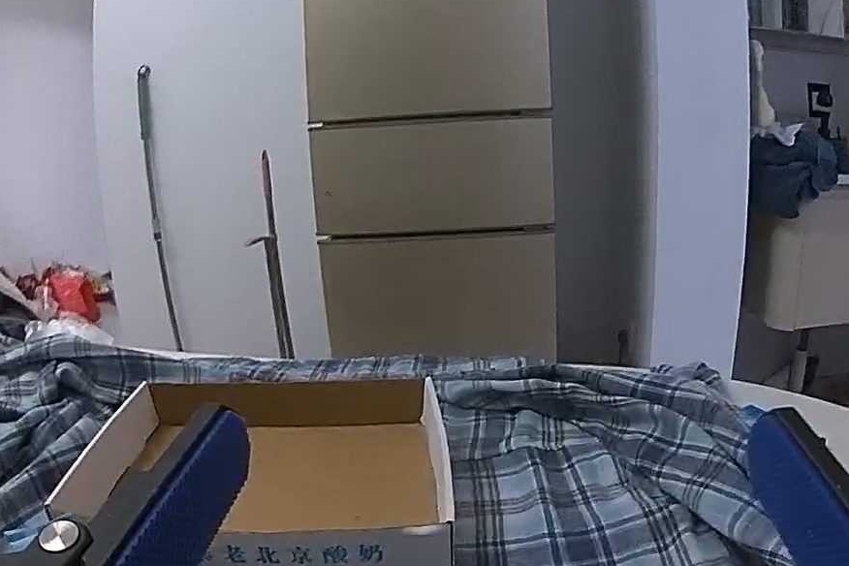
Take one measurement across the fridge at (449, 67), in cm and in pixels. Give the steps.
True size ≈ 51.5 cm
Edge pixels: (307, 73), (549, 64)
Size in the image = √((549 - 307)² + (73 - 64)²) = 242 px
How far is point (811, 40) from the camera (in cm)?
165.8
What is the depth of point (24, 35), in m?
2.376
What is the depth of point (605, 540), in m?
0.313
